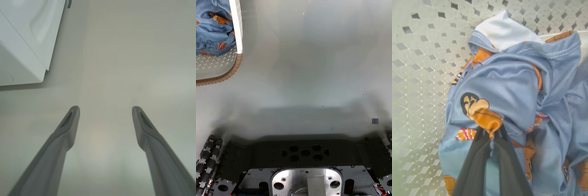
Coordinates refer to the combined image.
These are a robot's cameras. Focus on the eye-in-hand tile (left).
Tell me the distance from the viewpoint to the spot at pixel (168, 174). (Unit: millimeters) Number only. 59
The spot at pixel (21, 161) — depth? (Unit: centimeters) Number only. 31.2
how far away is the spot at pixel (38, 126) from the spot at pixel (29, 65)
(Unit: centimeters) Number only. 15.8
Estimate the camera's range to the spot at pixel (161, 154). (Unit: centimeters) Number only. 6.9
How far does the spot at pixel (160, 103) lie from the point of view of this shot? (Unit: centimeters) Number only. 32.8
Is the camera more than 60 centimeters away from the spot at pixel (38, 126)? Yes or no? no
